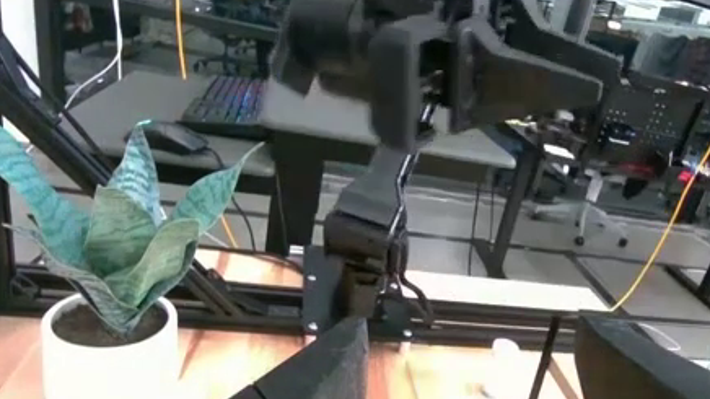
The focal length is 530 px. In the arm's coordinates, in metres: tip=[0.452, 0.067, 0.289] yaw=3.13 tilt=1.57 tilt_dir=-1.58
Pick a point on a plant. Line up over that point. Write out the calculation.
Plant: at (109, 263)
Spot straight below the gripper: below the picture
Offset right in the picture ≈ -0.220 m
Offset up in the picture ≈ 0.254 m
Picture right, in the arm's axes = (cos(yaw), sin(yaw)) = (cos(3.13), sin(3.13)) = (-1.000, 0.012)
Picture up, in the arm's axes = (-sin(yaw), cos(yaw)) = (-0.012, -1.000)
Move = offset right × picture right + offset up × picture up = -0.220 × (-1.000, 0.012) + 0.254 × (-0.012, -1.000) = (0.217, -0.257) m
New position = tip + move = (0.452, 0.067) + (0.217, -0.257) = (0.669, -0.190) m
Distance to move = √(0.217² + (-0.257)²) = 0.336 m
Lined up to begin with (within 0.02 m)? 0.336 ≥ 0.02, so no
